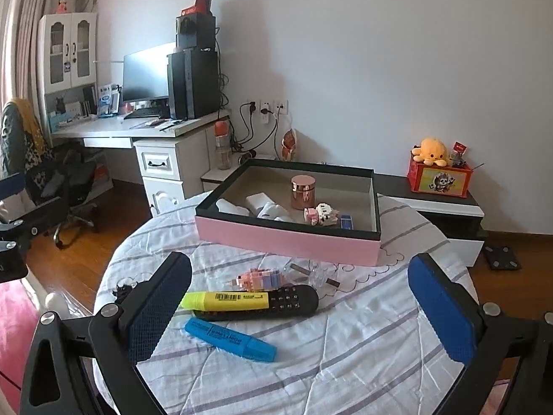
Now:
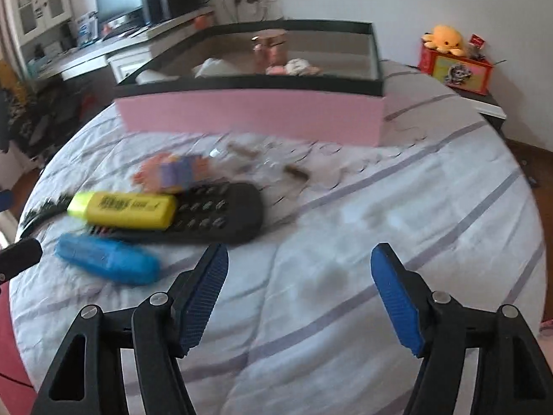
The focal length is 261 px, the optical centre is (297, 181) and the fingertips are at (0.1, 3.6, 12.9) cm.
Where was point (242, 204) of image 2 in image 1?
[306, 297]
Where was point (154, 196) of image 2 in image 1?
[256, 292]
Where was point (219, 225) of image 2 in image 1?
[297, 308]
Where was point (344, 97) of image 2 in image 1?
[358, 241]
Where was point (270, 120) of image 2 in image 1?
[310, 250]
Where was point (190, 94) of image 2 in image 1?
[258, 228]
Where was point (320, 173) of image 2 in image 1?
[344, 282]
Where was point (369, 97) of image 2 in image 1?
[372, 241]
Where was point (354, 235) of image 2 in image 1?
[364, 313]
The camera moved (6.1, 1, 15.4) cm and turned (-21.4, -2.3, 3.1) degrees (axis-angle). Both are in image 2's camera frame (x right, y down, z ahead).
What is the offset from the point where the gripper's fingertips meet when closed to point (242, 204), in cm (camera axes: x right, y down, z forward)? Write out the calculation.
Match in image 1: (306, 297)
Lens distortion: small
Corrected for the turn = (306, 297) rotated by (21.4, 2.3, -3.1) degrees = (319, 192)
Parallax in x = 319 - 242 = 77 px
Pixels from centre = 319 - 297 = 22 px
Depth = (focal length * move right - pixels from centre * move ahead) / parallax = (261 * 6.1 - 22 * 15.4) / 77 = (1592.1 - 338.8) / 77 = 1253.3 / 77 = 16.3 cm
Right of the camera = (x - centre x) * depth / focal length = (242 - 297) * 16.3 / 261 = -3.4 cm
Down from the camera = (y - centre y) * depth / focal length = (204 - 181) * 16.3 / 261 = 1.4 cm
From the fingertips = (right, down, depth) - fingertips = (-3.4, 1.4, 16.3) - (0.1, 3.6, 12.9) = (-3.5, -2.2, 3.4) cm
Is that point where the fingertips would close? no
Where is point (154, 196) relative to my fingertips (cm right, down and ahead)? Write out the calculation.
Match in image 1: (256, 292)
Lens distortion: too large to triangulate
Depth ≈ 14.8 cm
Right of the camera ≈ -9.1 cm
Down from the camera ≈ 0.9 cm
From the fingertips = (right, down, depth) - fingertips = (-9.1, 0.9, 14.8) - (0.1, 3.6, 12.9) = (-9.2, -2.7, 1.9) cm
Is that point where the fingertips would close? no
